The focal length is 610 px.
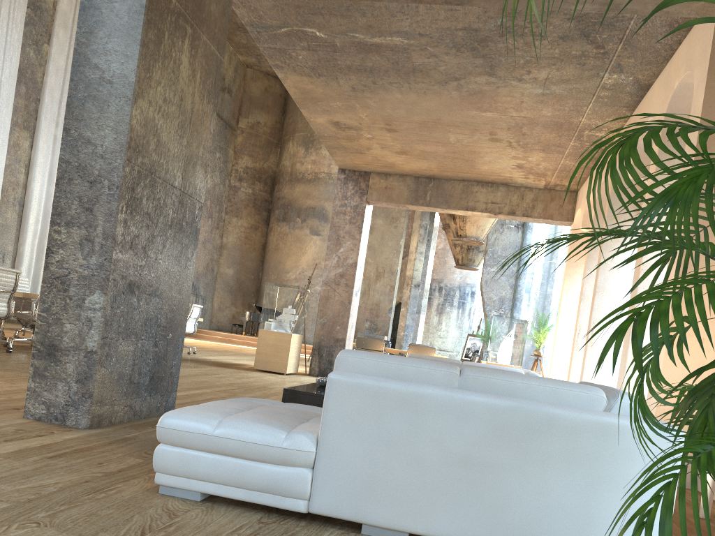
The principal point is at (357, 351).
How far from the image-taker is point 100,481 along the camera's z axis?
8.69ft

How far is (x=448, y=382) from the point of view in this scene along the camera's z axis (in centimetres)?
249

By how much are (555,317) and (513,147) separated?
18.8 meters

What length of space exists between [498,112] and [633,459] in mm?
6456

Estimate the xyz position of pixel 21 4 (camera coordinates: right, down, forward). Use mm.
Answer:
(-7375, -7618, 13488)

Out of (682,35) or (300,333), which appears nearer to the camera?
(682,35)

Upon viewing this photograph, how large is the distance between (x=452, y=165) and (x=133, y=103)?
7231mm

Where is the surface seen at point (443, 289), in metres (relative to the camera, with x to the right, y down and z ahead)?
(3.38, -2.41, 24.26)

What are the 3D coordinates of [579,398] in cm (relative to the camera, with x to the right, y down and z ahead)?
(87, 19, 240)

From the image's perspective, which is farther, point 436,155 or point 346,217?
point 346,217

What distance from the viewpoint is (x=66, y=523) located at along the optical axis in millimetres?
2094

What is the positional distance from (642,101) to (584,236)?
6111mm

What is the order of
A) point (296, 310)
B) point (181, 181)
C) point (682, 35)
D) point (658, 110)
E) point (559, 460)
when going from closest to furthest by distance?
point (559, 460), point (181, 181), point (682, 35), point (658, 110), point (296, 310)

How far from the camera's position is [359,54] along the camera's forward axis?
669 cm

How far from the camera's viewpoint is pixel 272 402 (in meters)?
3.31

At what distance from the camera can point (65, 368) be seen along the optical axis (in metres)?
3.71

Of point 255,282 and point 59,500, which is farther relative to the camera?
point 255,282

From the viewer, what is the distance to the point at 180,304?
182 inches

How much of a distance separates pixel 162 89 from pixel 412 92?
4282mm

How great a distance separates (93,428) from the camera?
3.73 m

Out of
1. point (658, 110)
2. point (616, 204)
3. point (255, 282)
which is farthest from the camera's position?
point (255, 282)

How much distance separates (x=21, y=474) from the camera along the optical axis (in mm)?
2571

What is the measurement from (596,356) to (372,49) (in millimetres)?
4545
